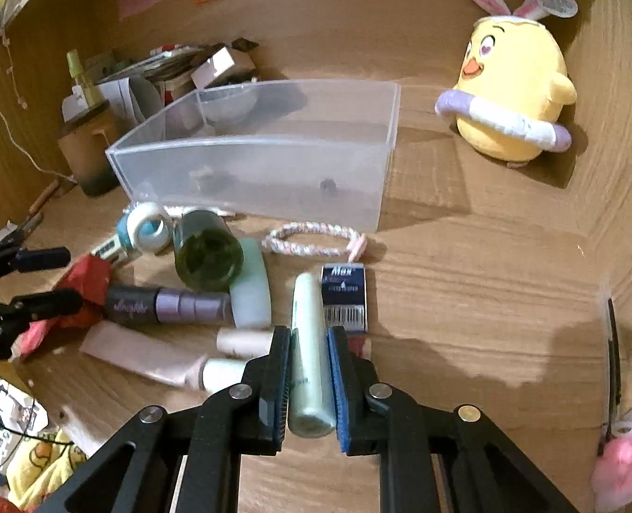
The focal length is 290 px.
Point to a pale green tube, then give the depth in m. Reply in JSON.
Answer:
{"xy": [310, 356], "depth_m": 0.102}

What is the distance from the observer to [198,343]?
162 mm

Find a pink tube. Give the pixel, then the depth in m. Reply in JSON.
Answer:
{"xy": [141, 356], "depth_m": 0.145}

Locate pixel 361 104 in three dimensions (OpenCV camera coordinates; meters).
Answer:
(0.051, -0.165, 0.281)

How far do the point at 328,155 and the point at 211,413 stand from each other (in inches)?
6.04

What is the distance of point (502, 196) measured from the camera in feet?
0.771

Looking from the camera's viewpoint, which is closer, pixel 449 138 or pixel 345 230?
pixel 345 230

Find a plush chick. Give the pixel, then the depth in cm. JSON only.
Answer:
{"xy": [512, 98], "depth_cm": 19.5}

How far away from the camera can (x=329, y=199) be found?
0.202 meters

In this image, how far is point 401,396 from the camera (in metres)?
0.074

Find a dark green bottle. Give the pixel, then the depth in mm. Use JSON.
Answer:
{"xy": [207, 258], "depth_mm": 160}

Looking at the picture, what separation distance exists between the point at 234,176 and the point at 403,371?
17.6 cm

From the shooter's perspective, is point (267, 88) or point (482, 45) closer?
point (482, 45)

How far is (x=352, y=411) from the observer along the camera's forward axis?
0.231 feet

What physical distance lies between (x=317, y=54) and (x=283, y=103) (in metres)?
0.137

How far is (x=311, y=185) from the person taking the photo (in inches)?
7.74

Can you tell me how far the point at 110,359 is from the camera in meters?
0.146

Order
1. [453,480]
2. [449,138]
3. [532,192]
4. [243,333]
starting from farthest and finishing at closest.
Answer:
1. [449,138]
2. [532,192]
3. [243,333]
4. [453,480]

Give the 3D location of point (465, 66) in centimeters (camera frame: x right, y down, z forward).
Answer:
(16.9, -21.3, 24.0)

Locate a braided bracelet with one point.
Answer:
(310, 239)

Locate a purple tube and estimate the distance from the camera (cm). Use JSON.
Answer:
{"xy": [169, 306], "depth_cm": 15.6}

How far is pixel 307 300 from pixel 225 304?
0.190 feet

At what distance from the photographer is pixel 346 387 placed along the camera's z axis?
8.0 cm
